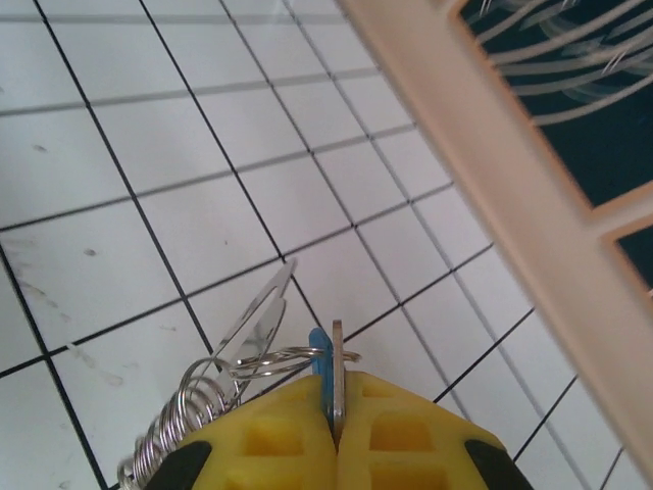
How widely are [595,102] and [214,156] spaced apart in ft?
1.386

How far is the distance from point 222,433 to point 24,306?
288 mm

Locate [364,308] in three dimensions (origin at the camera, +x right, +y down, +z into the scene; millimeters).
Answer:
(39, 60, 410)

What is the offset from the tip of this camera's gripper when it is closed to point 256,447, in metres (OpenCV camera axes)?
(-0.014, 0.000, -0.023)

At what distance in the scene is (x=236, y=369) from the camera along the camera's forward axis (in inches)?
12.54

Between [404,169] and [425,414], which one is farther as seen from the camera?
[404,169]

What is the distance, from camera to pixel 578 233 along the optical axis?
1.653 feet

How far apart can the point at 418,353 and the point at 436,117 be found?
1.188ft

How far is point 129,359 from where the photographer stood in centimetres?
29.6

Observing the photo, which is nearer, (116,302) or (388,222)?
(116,302)

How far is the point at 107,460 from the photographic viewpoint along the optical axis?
0.266 meters

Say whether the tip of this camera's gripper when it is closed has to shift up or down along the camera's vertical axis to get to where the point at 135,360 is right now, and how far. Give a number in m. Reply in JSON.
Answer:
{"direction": "down", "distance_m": 0.048}

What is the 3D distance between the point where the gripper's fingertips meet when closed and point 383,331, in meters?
0.325

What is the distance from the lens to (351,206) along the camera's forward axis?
45.9 centimetres

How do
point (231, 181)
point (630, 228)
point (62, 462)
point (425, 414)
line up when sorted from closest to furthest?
point (425, 414)
point (62, 462)
point (231, 181)
point (630, 228)

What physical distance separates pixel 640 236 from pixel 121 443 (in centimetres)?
55.1

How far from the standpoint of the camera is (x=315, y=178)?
0.452m

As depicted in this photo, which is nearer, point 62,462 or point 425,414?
point 425,414

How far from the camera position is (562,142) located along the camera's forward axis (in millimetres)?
485

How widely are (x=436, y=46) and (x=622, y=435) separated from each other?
576 mm

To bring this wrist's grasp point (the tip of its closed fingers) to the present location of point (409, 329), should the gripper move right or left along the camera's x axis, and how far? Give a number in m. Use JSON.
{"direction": "right", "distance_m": 0.086}

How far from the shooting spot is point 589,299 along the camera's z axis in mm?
518

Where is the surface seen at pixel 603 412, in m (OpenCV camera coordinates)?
(0.358, 0.211, 0.515)

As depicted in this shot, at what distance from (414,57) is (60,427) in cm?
60.6

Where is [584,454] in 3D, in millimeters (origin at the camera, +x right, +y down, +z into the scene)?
(304, 242, 469)

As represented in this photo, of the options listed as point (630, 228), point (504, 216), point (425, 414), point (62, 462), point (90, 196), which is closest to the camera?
point (425, 414)

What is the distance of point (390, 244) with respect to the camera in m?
0.463
